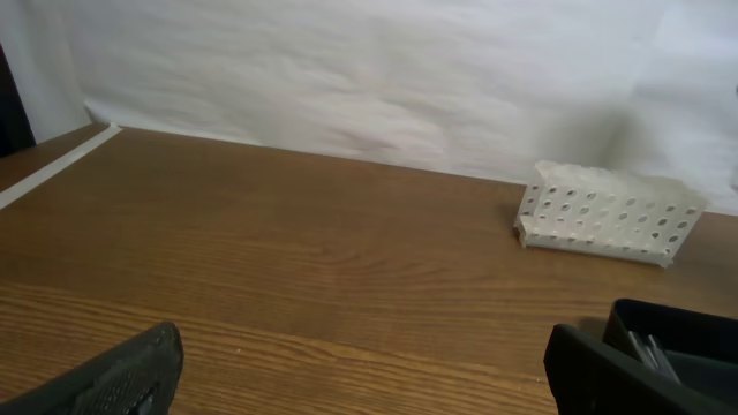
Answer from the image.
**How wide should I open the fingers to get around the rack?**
10.2 centimeters

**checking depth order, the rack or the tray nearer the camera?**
The tray

